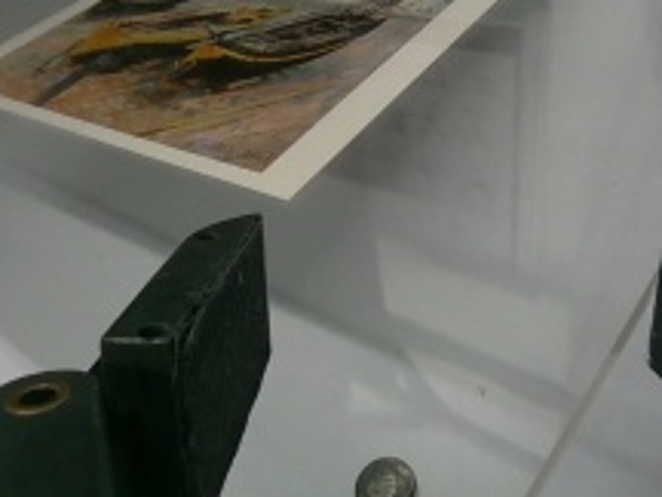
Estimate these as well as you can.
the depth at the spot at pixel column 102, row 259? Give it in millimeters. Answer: Around 246 mm.
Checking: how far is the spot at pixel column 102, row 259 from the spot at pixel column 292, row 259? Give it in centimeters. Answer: Around 8.2 cm.
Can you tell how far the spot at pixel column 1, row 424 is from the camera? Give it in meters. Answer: Around 0.066 m.
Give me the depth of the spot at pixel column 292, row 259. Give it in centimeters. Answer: Around 20.2 cm.
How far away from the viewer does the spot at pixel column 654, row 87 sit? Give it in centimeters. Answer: Around 17.1 cm.
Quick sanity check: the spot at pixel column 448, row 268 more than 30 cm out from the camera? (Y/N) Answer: N.
